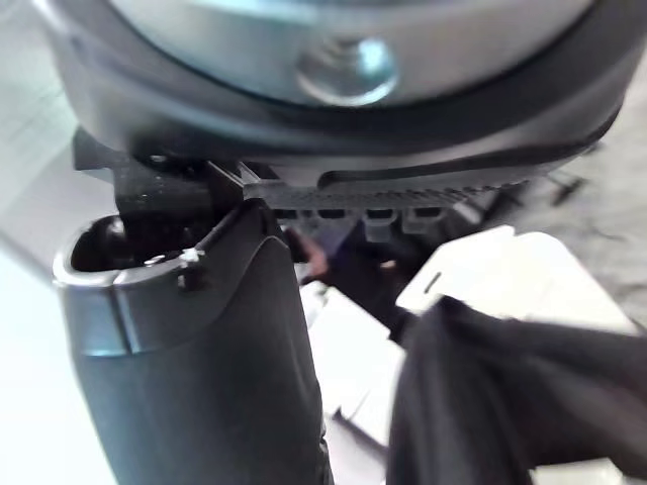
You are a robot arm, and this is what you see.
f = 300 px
The black cloth at pixel <505, 394> and the surface at <174, 377>: which one is nearer to the camera?
surface at <174, 377>
Tell me the distance from the camera to the surface at <430, 341>. I need it in cm.
17.1
please estimate depth for the surface at <141, 174>
I need it in cm.
6.3
Find the depth of the surface at <478, 445>. I need it in cm.
10.4
Along the viewing direction, how far away is the surface at <615, 281>? I need it in cm.
83.7
camera to the surface at <618, 189> distance pls
I need it in cm.
98.6
What's the straight distance from the black cloth at pixel <505, 394> over to the surface at <236, 367>? I need it in cm.
11.2
